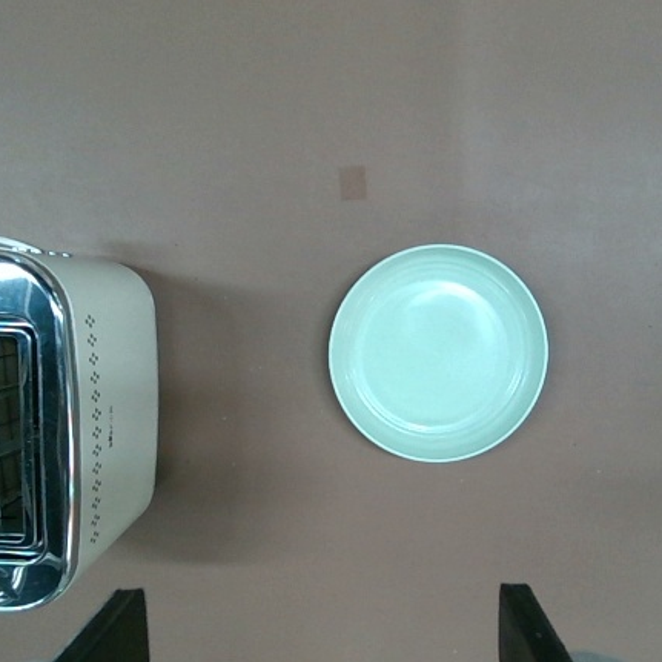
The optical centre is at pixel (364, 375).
<question>Along the camera's axes (x right, y down, z forward), how many millimeters is the steel toaster from the gripper's fingertips in x, in y, and in z? Make each value positive if it lies on that axis's positive side of the fingertips.</question>
<answer>-195, -85, 211</answer>
